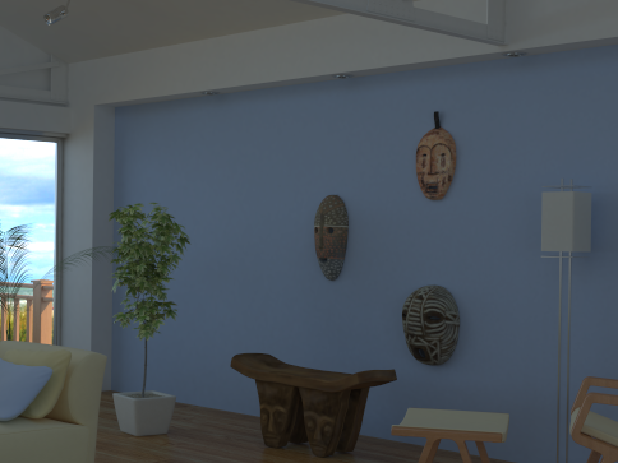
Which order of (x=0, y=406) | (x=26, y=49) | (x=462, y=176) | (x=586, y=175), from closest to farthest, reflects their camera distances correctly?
1. (x=0, y=406)
2. (x=586, y=175)
3. (x=462, y=176)
4. (x=26, y=49)

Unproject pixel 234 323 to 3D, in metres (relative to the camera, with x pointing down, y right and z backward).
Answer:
(0.63, -0.51, -7.76)

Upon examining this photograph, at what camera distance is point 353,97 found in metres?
7.08

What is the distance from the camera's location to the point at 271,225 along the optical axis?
7.53 m

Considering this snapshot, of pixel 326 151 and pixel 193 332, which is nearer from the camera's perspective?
pixel 326 151

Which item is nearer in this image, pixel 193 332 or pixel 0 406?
pixel 0 406

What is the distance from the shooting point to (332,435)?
20.2 ft

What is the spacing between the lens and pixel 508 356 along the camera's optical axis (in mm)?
6302

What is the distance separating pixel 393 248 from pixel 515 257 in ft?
2.71

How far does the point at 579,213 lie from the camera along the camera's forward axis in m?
5.81

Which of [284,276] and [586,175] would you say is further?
[284,276]

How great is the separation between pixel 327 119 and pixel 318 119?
0.25 ft

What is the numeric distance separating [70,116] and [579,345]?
4493 millimetres

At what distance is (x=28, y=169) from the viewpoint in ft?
28.2

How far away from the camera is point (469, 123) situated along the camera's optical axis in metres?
6.50

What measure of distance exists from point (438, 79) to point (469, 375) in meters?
1.70

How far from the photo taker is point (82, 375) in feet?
16.9

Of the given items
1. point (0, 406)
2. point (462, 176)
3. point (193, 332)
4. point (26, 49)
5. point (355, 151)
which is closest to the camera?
point (0, 406)

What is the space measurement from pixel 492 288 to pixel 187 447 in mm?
1925

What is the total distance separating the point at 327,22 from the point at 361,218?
1217 millimetres

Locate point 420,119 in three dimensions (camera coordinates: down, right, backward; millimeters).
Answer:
(-655, 646, -6722)

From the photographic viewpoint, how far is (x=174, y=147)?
26.9ft

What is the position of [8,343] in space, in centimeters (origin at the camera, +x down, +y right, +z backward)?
(57, -153, -563)
